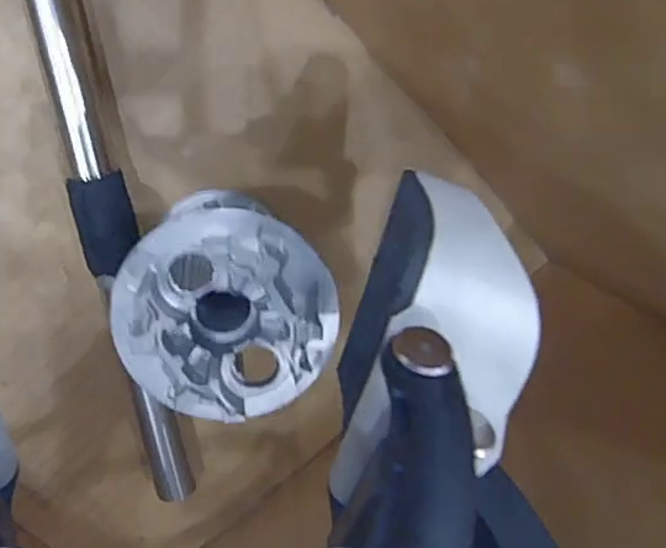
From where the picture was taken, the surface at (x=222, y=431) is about 9.0 in away.
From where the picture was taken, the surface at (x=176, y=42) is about 6.8 in away.
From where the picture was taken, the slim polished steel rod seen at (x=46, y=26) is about 5.8 in away.
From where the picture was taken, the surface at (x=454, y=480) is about 2.9 in away.
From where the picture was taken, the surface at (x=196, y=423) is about 8.9 in away.
